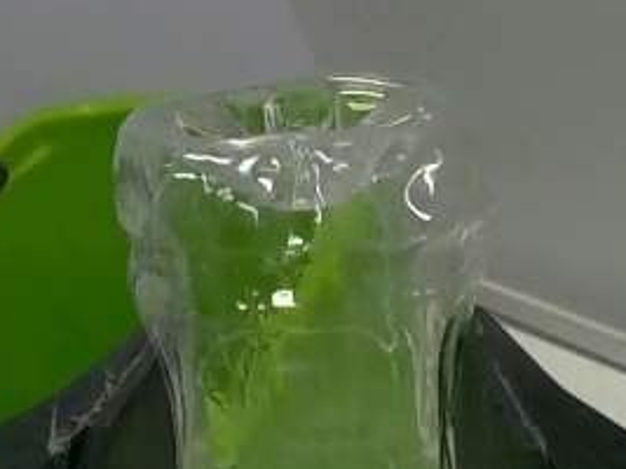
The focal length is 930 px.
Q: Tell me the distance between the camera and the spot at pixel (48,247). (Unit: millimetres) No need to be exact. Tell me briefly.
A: Looks like 638mm.
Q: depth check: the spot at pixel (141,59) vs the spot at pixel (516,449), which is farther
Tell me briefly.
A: The farther one is the spot at pixel (141,59).
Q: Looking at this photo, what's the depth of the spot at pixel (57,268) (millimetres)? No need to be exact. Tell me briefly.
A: 649mm.
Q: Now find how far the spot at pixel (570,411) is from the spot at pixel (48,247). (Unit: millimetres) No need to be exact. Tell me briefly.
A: Roughly 579mm.
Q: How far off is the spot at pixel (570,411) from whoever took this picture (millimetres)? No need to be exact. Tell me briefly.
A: The depth is 98mm.
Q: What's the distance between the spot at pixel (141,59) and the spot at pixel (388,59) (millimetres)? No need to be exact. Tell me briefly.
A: 206mm or so.
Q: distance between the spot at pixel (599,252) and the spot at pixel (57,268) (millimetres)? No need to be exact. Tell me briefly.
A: About 421mm.
